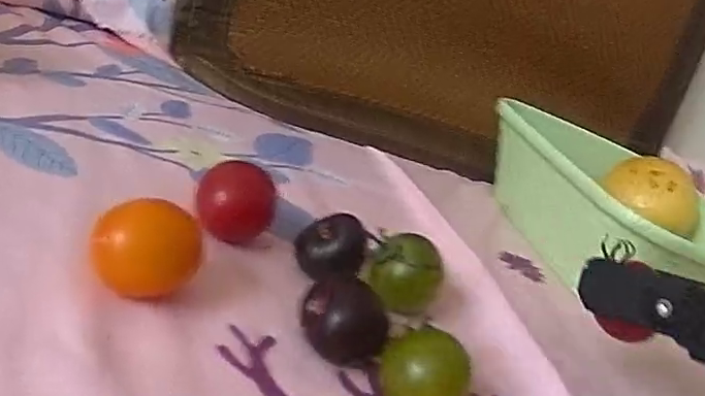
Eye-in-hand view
<question>If the camera stays put, does the red tomato near (235, 199) need to go right or left to end up horizontally centred?</question>
<answer>right</answer>
<question>is a 0.7 inches opening between the fingers wide enough for the red tomato near (235, 199)? Answer yes or no.</question>
<answer>no</answer>
<question>how far and which way, in camera directions (left/right, up/down, forward/back), is the small orange fruit near (148, 248) from the red tomato near (235, 199)?</question>
<answer>left 0.6 inches, then down 0.7 inches, then back 1.9 inches</answer>
